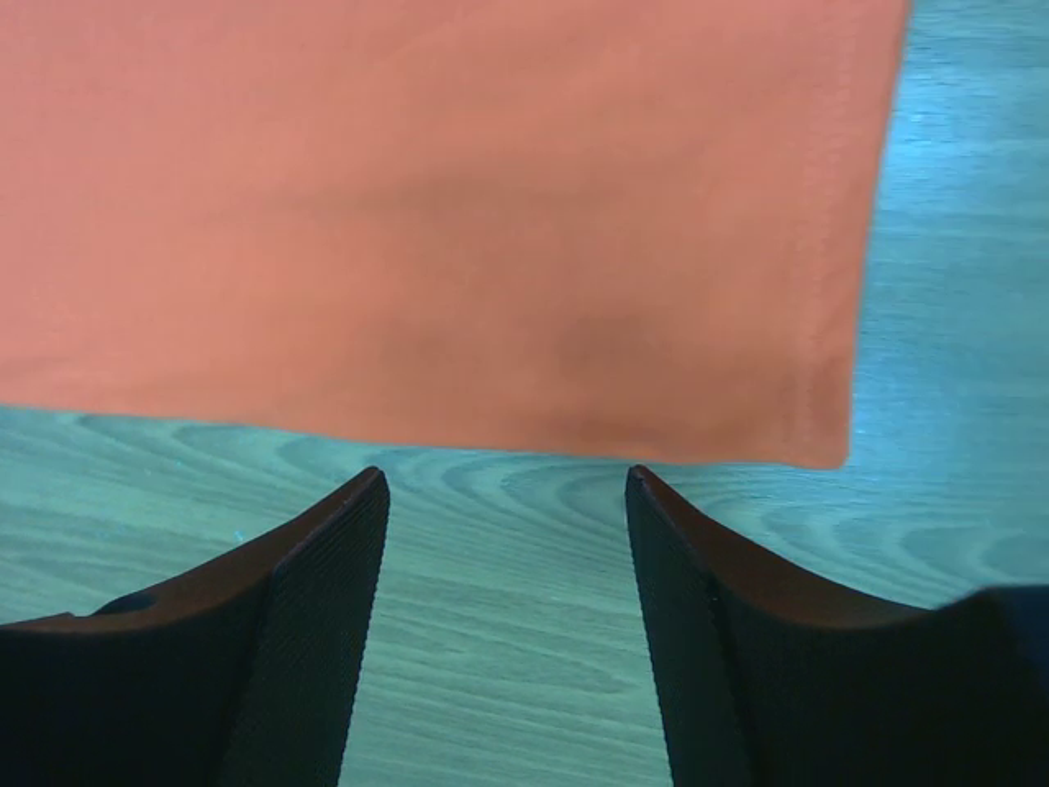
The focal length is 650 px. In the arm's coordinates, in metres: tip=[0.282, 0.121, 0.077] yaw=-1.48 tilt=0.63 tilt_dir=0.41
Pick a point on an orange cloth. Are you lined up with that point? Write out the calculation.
Orange cloth: at (566, 225)
Where the gripper would land if it went straight down: (555, 404)
Offset right in the picture ≈ 0.004 m
Offset up in the picture ≈ 0.057 m
Picture right, in the arm's axes = (cos(yaw), sin(yaw)) = (cos(-1.48), sin(-1.48)) = (0.091, -0.996)
Picture up, in the arm's axes = (-sin(yaw), cos(yaw)) = (0.996, 0.091)
Move = offset right · picture right + offset up · picture up = 0.004 · (0.091, -0.996) + 0.057 · (0.996, 0.091) = (0.057, 0.001) m
New position = tip + move = (0.282, 0.121) + (0.057, 0.001) = (0.339, 0.122) m
Length of the move = √(0.057² + 0.001²) = 0.057 m
Lined up (within 0.02 m)? 0.057 ≥ 0.02, so no
